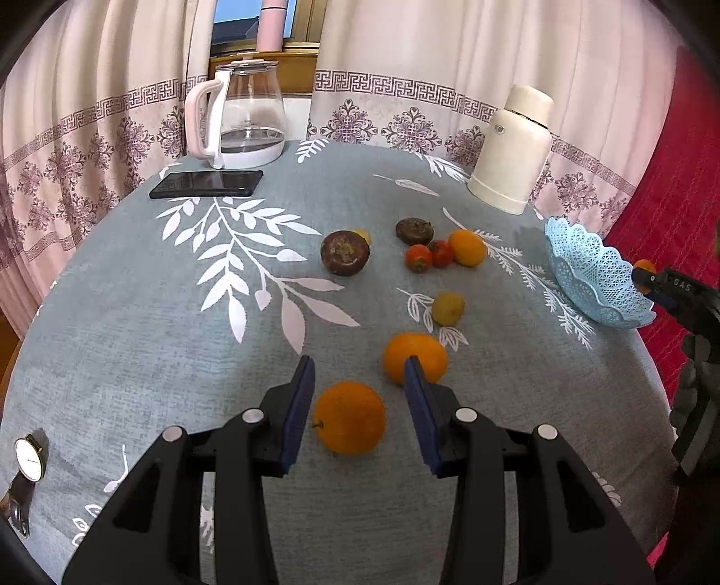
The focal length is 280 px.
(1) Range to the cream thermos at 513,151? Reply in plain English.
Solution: 375 mm.
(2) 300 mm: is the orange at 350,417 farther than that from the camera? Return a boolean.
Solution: false
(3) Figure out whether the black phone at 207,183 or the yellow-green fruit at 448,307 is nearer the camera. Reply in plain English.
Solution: Going with the yellow-green fruit.
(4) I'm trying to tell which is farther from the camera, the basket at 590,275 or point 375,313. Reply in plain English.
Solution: The basket at 590,275, it's more distant.
